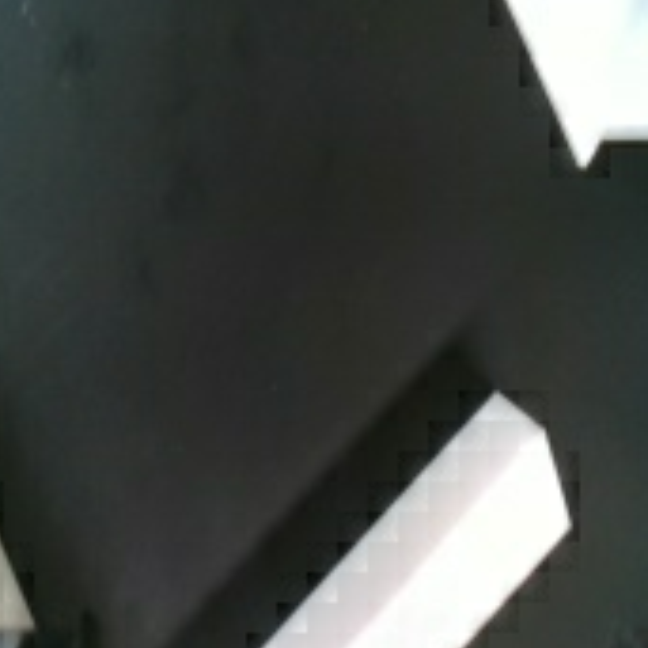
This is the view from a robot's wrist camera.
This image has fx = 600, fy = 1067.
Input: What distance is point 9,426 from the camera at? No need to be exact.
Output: About 181 mm
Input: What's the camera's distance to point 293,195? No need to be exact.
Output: About 191 mm
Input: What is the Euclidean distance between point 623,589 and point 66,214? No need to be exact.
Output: About 210 mm
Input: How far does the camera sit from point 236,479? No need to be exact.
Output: About 196 mm
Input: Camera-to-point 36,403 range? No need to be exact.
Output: About 182 mm
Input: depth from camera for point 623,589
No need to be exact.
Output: About 228 mm
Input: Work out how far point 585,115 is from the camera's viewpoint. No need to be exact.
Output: About 207 mm
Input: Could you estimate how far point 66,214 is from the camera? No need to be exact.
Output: About 179 mm
